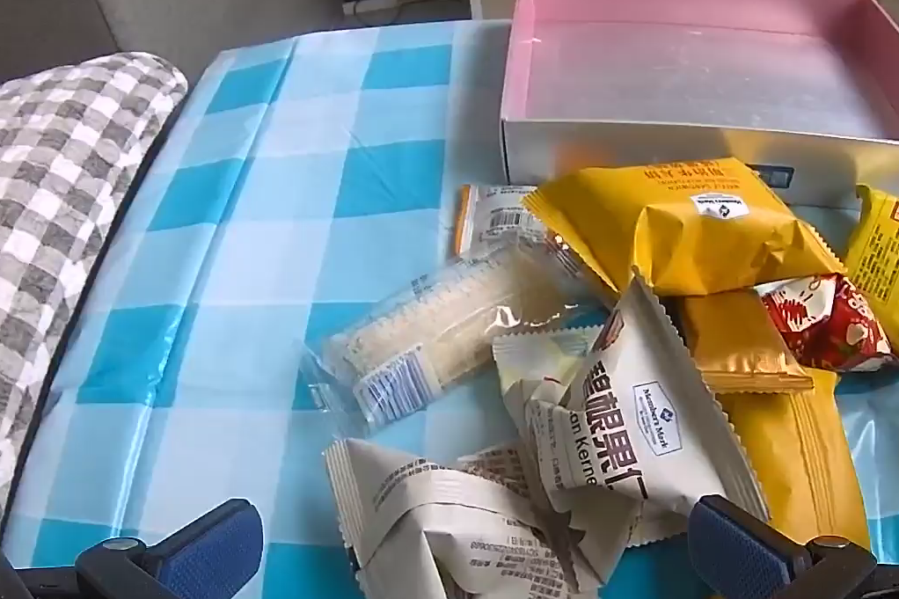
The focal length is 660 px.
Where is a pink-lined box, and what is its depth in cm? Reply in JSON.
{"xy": [795, 80], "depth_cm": 35.7}
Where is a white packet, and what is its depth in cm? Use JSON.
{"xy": [639, 429], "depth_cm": 17.0}
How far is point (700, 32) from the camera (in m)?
0.395
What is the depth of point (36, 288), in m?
0.260
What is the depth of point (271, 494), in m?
0.230
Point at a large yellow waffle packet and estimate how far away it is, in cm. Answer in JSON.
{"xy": [698, 227], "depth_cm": 22.3}
